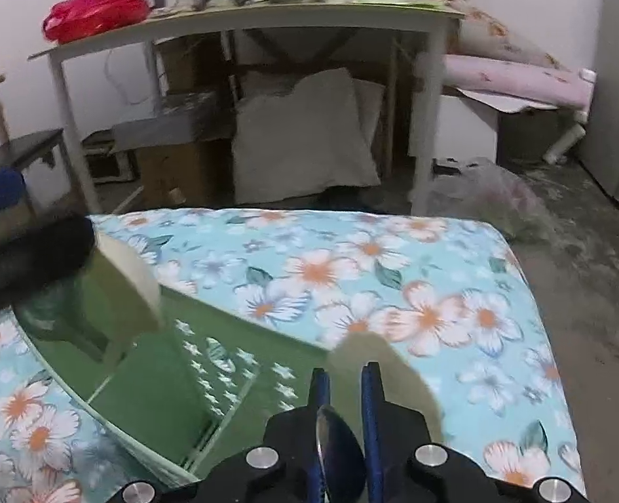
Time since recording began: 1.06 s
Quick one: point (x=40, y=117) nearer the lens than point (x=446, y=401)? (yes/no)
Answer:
no
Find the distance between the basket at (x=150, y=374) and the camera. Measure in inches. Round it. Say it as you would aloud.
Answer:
seven inches
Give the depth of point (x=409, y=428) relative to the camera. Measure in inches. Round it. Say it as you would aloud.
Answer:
three inches
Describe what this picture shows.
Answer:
A gripper reaches toward a green plastic basket with star-shaped holes on a table covered in a blue floral cloth, with another table and stored items behind it.
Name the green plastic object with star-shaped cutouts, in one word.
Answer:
Basket
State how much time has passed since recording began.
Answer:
1.06 seconds have passed since recording began.
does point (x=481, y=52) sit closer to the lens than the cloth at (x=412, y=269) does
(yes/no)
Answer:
no
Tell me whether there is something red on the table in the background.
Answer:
Yes, there is something red on the left end of the background table.
